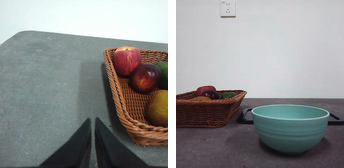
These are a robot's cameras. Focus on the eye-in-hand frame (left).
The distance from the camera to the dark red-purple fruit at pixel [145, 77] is 317 mm.
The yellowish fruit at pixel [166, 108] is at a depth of 243 mm.
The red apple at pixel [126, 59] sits 362 mm from the camera.
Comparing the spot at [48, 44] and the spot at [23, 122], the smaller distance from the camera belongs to the spot at [23, 122].
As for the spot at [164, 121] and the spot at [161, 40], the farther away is the spot at [161, 40].
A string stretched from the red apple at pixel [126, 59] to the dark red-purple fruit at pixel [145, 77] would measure 66 mm.
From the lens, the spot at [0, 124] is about 264 mm away.
